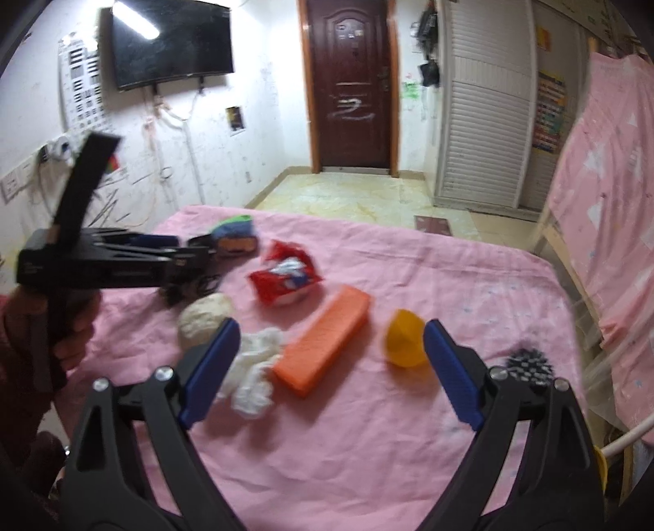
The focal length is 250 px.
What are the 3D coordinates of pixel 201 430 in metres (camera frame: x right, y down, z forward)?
(-0.089, 0.118, 0.124)

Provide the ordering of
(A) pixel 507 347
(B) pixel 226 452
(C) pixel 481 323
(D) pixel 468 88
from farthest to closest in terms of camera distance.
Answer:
(D) pixel 468 88 > (C) pixel 481 323 > (A) pixel 507 347 > (B) pixel 226 452

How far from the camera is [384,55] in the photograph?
1780 millimetres

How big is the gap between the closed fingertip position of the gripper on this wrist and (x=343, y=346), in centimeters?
5.2

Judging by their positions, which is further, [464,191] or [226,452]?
[464,191]

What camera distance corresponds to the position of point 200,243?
0.24 metres

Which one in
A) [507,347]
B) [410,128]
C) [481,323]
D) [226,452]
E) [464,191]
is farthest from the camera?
[410,128]

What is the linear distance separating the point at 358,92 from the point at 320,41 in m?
0.67

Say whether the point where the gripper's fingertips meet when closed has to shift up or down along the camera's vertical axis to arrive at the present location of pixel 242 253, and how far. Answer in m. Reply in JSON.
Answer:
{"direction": "up", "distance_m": 0.042}

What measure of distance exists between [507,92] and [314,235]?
1941 mm

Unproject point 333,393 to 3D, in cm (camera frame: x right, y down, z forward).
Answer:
(0.1, 9.1, 15.2)

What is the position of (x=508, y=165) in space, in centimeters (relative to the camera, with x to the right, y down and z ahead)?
(138.6, -72.0, 151.5)

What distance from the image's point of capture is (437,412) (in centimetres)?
13.1

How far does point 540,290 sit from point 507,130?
1.86 metres

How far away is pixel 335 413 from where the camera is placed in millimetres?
140

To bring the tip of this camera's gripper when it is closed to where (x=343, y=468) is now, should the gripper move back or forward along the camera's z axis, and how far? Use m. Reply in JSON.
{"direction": "back", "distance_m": 0.020}

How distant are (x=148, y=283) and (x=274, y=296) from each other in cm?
10.0

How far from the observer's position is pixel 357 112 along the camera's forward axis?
218.5 cm

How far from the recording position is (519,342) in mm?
159

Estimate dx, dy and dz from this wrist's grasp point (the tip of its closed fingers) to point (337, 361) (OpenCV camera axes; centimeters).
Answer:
(0.3, 3.9, 4.2)

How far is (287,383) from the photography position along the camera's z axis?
142 mm

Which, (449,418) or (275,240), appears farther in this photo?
(275,240)

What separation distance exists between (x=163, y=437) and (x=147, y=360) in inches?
7.02

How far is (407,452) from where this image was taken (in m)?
0.11

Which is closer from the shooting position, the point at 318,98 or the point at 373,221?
the point at 373,221

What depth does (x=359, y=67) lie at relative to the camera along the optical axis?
6.236 ft

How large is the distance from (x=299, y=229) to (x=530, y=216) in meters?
2.28
